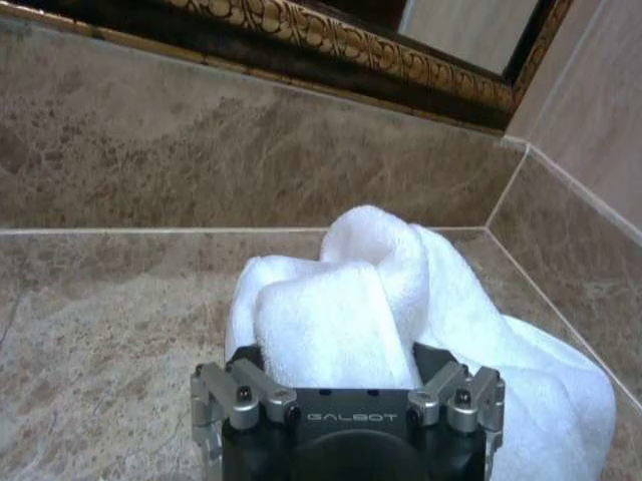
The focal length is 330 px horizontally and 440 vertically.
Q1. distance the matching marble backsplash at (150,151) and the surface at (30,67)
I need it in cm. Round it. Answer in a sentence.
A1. The matching marble backsplash at (150,151) and the surface at (30,67) are 7 cm apart.

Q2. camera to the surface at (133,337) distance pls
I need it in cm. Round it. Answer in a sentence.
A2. The camera sees the surface at (133,337) at a depth of 22 cm.

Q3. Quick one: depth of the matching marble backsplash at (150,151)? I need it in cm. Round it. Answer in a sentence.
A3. The matching marble backsplash at (150,151) lies at roughly 24 cm from the camera.

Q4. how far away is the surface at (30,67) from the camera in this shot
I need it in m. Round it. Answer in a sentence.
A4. From the lens, the surface at (30,67) is about 0.19 m away.

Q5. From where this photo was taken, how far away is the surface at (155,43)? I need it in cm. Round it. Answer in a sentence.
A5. The surface at (155,43) lies at roughly 22 cm from the camera.

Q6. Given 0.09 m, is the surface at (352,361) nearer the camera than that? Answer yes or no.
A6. No

